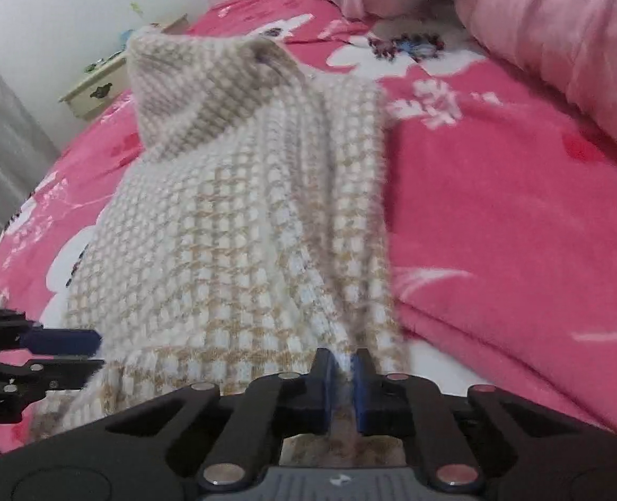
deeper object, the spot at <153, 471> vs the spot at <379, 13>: spot at <379, 13>
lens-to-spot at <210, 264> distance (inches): 7.6
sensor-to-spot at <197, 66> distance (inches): 11.0
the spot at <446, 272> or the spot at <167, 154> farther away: spot at <167, 154>
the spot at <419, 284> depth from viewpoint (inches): 7.0
